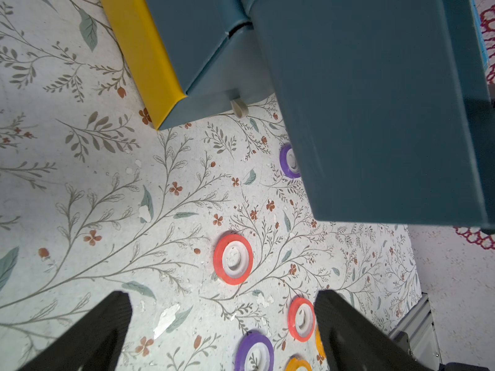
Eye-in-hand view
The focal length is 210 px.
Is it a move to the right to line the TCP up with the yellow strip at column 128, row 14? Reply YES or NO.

NO

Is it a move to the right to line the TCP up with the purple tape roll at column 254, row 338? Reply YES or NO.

YES

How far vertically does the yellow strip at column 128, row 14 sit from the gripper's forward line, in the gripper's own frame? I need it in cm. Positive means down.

-13

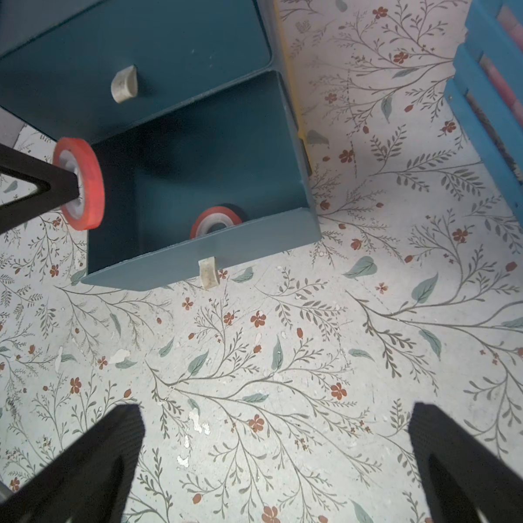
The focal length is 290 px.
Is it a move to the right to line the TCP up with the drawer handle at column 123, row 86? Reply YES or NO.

NO

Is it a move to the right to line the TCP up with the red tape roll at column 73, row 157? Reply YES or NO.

NO

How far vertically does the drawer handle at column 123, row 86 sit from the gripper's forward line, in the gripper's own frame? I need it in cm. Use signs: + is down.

-10

